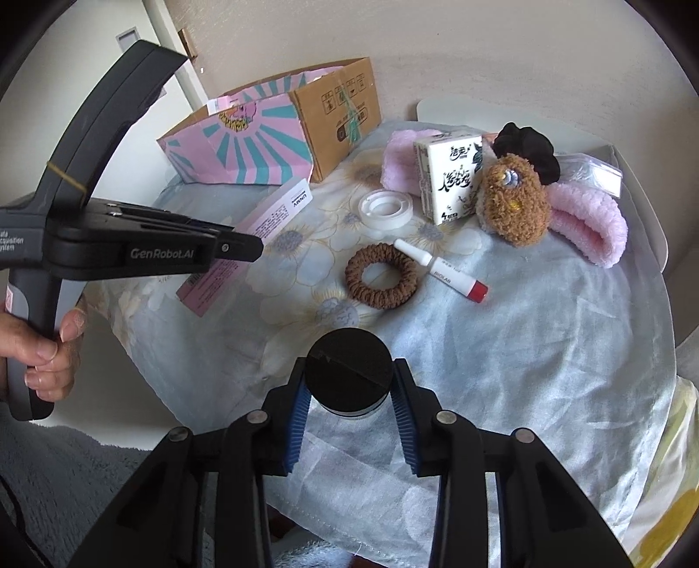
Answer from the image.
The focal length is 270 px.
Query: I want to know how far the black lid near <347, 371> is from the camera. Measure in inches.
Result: around 3.9 inches
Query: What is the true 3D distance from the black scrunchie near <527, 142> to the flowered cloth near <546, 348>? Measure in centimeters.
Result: around 15.7 centimeters
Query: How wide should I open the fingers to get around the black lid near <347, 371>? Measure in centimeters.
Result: around 3.4 centimeters
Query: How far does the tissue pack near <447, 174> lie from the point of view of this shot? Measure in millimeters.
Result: around 153 millimeters
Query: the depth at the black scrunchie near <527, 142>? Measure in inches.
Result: around 5.9 inches
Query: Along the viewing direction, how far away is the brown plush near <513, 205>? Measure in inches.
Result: around 5.3 inches
